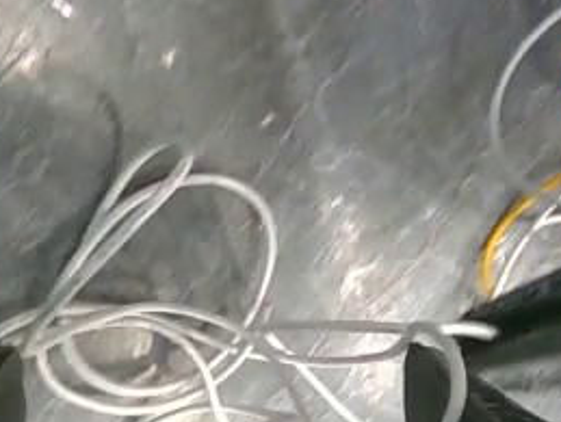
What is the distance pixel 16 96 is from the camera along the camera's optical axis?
0.13 m

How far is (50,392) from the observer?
15.6 centimetres

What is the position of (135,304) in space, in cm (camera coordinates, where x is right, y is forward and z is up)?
(-2.8, 16.0, -1.8)

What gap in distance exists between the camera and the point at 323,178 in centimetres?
17.9

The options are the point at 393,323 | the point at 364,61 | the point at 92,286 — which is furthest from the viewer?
the point at 393,323

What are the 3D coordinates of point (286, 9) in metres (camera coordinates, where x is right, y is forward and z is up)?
(0.001, 0.158, 0.037)

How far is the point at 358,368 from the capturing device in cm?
20.9

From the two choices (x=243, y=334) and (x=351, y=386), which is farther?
(x=351, y=386)

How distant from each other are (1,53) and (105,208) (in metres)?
0.03

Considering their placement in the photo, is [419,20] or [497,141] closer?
[419,20]

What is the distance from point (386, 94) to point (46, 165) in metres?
0.08

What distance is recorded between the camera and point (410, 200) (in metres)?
0.20

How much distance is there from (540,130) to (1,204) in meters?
0.14

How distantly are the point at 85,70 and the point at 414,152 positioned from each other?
0.08 meters

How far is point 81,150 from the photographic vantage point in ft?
0.47

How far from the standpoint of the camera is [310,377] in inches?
7.84

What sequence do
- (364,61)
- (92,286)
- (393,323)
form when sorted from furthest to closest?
(393,323), (364,61), (92,286)

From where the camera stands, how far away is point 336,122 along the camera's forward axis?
0.17 meters

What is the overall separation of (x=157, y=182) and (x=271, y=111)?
0.03 meters

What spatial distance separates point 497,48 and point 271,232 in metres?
0.07

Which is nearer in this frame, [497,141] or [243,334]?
[243,334]

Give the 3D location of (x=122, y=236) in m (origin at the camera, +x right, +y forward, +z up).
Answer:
(-0.029, 0.153, -0.005)

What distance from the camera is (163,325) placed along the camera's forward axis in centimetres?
16.7
